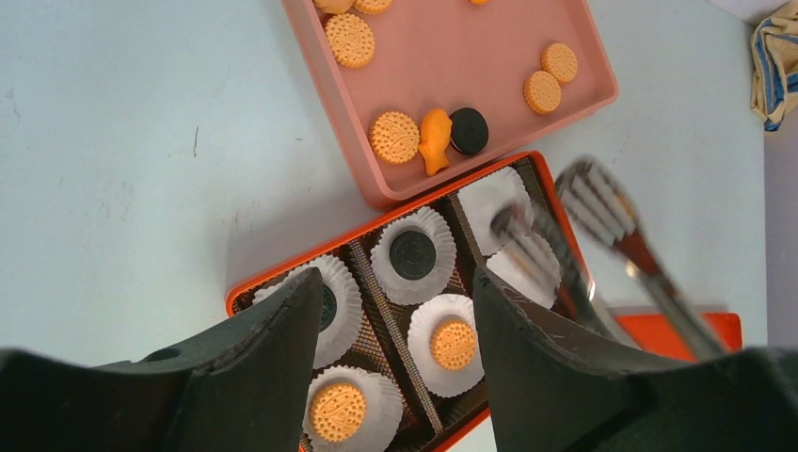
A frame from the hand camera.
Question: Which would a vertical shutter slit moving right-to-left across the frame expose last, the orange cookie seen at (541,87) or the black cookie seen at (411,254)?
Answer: The black cookie

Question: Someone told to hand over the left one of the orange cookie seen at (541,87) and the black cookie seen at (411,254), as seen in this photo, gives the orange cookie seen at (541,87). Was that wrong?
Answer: Yes

